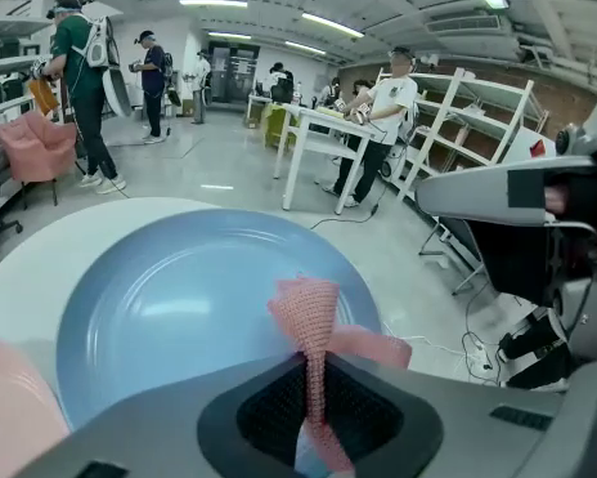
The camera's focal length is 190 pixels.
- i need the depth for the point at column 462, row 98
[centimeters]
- 200.1 cm
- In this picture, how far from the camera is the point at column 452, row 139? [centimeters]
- 221.5 cm
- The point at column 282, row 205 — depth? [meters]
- 1.696 m
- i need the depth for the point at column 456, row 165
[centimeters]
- 218.3 cm
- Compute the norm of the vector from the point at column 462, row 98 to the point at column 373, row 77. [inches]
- 96.3 in
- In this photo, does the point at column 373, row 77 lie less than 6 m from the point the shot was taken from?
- yes
